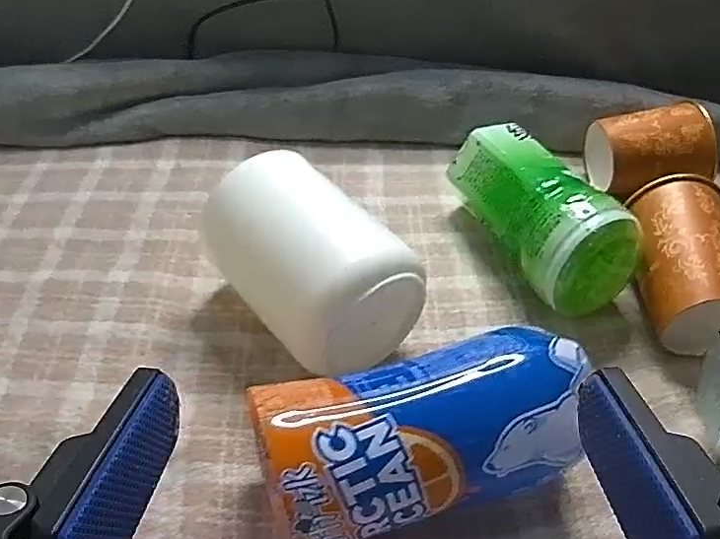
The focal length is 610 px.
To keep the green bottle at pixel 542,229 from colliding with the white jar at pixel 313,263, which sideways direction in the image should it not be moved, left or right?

left

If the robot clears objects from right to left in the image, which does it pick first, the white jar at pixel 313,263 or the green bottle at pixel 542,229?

the green bottle

